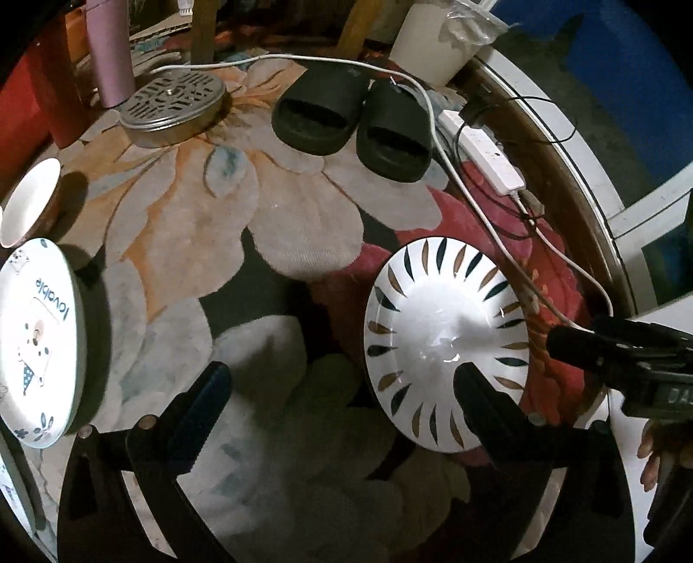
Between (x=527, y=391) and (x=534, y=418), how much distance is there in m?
0.268

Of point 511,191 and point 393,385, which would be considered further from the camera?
point 511,191

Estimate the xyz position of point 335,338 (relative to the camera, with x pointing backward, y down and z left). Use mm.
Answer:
(-213, 40, 7)

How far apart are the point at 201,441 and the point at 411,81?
469mm

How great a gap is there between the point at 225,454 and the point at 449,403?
19.6 cm

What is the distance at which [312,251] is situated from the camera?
9.11 inches

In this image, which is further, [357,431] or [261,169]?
[261,169]

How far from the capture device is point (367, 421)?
0.198m

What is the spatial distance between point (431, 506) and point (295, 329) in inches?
8.23

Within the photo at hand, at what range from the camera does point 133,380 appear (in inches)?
5.89

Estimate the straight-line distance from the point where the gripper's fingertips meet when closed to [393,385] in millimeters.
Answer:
93

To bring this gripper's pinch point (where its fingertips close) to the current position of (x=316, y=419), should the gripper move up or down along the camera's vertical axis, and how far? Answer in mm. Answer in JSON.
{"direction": "down", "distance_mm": 66}

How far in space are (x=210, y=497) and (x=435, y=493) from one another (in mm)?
197

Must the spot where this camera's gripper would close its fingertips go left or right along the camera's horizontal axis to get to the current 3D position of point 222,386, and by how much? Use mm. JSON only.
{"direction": "left", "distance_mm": 51}

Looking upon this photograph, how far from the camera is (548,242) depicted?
0.347 metres

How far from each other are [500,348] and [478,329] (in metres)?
0.036

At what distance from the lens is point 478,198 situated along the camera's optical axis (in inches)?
13.37

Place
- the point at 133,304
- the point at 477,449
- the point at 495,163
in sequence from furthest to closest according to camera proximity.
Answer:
the point at 495,163, the point at 477,449, the point at 133,304

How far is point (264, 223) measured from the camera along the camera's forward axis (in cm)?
22.6

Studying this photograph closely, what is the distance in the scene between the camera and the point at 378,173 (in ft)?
0.930

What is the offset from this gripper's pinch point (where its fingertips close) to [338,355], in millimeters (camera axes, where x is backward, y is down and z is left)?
(-78, 19, 5)

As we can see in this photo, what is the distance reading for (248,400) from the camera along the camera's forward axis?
0.580ft

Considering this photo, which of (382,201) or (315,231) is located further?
(382,201)

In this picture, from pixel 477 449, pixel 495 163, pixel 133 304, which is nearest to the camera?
pixel 133 304

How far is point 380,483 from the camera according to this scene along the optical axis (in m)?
0.180

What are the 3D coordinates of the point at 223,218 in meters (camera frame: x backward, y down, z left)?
(-0.215, -0.063, 0.108)

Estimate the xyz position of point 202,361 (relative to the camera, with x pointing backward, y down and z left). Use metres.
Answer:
(-0.175, 0.055, 0.107)
